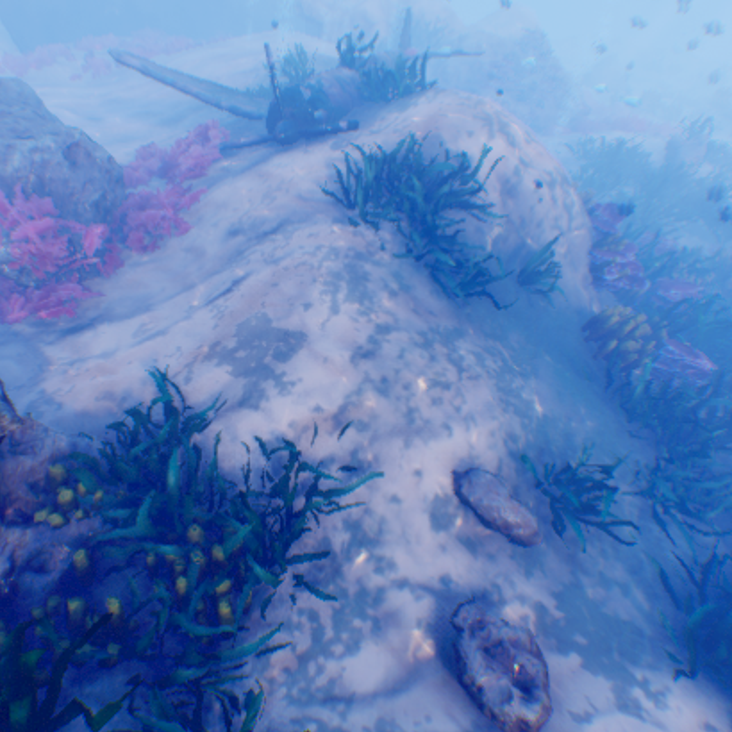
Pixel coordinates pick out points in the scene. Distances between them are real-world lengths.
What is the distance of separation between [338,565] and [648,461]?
586cm

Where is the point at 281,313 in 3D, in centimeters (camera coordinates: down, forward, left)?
(-77, 823, 128)

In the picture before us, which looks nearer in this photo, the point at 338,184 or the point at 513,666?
the point at 513,666

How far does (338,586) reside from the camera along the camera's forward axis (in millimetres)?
6480

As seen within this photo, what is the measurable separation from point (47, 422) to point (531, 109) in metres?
25.5

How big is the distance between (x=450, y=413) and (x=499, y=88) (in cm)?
2170

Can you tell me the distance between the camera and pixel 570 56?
5067 centimetres

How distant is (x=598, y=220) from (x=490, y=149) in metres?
3.94

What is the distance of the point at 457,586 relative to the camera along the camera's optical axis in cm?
704

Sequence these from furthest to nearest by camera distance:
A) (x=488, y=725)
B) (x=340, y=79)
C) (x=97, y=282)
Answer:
(x=340, y=79) > (x=97, y=282) > (x=488, y=725)

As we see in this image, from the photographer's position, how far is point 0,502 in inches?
220

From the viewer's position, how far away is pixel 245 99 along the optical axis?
1554 centimetres

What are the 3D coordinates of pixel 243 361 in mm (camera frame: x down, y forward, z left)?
(-64, 7698, 1717)

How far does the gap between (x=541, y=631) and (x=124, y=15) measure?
31052mm

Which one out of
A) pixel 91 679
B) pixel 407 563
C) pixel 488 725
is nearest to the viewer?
pixel 91 679

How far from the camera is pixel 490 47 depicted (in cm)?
2776

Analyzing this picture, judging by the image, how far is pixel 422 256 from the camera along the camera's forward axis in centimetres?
935

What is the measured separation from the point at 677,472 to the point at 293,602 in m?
6.30

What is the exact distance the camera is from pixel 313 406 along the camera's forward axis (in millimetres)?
7410

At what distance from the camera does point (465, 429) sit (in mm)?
8072

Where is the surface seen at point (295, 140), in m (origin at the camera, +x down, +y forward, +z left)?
(-4.83, 12.07, 1.57)

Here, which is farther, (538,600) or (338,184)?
(338,184)

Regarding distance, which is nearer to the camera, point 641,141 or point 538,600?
point 538,600
